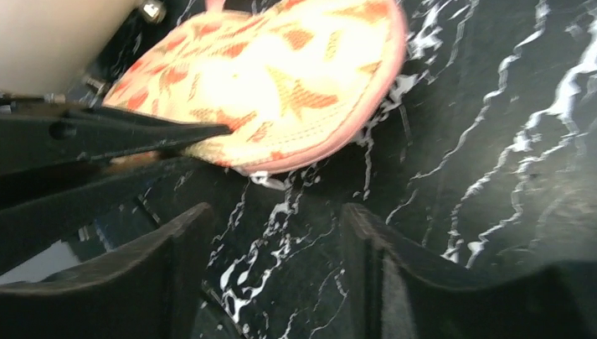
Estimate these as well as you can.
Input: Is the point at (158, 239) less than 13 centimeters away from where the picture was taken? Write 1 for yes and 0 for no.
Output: 1
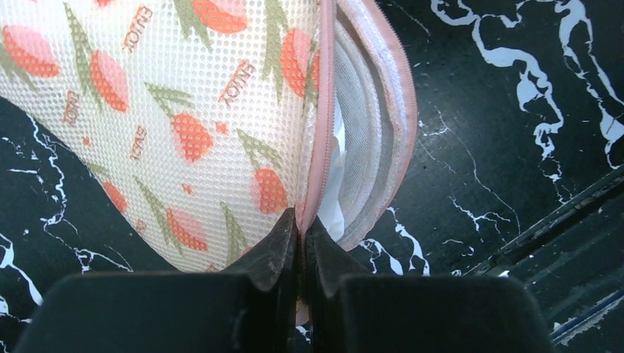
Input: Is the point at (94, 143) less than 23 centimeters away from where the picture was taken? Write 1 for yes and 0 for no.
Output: 1
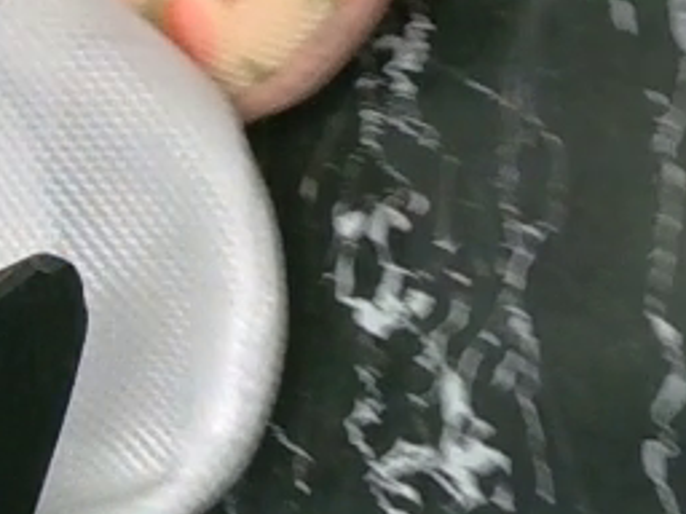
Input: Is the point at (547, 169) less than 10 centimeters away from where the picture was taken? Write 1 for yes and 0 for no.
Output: 0
